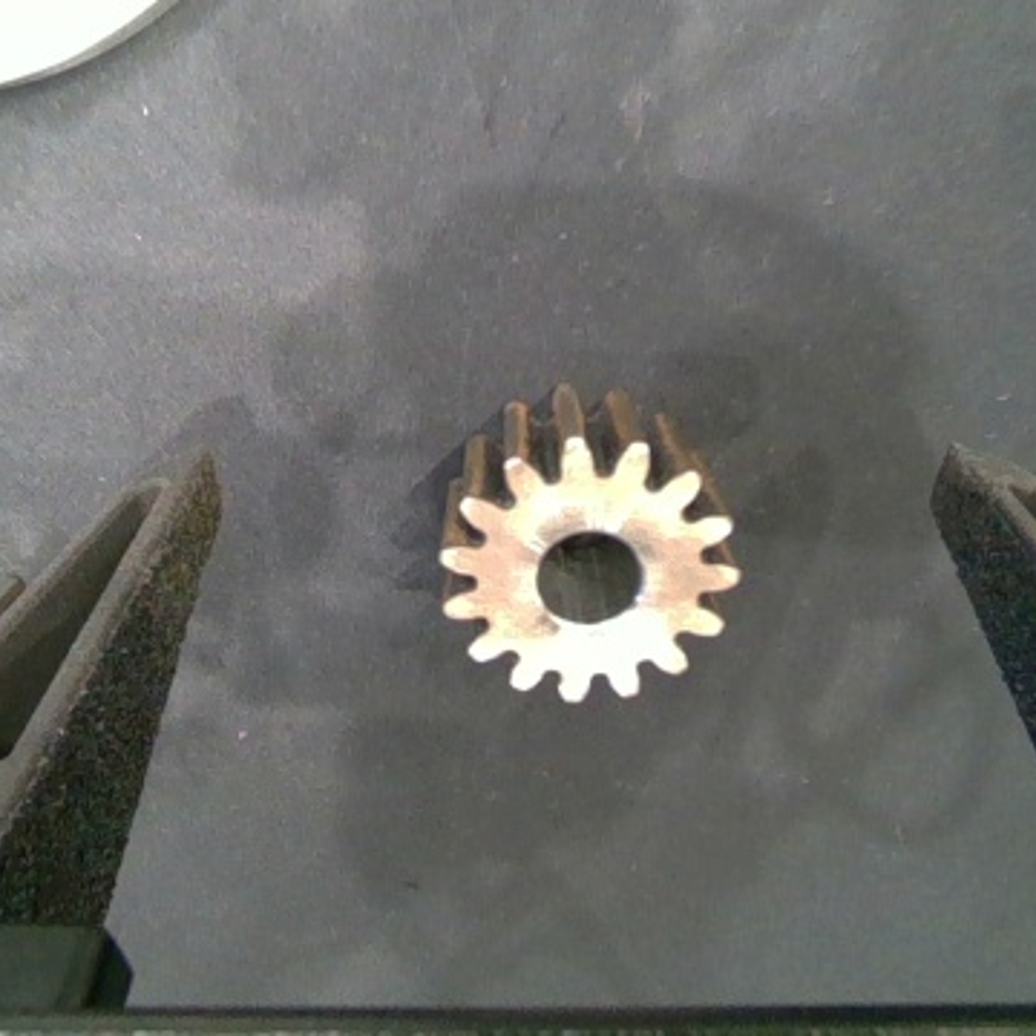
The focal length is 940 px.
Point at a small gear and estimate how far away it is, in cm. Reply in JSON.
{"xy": [614, 502], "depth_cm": 12.7}
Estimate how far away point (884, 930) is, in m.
0.195
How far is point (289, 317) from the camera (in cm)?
14.2
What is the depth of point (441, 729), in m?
0.174
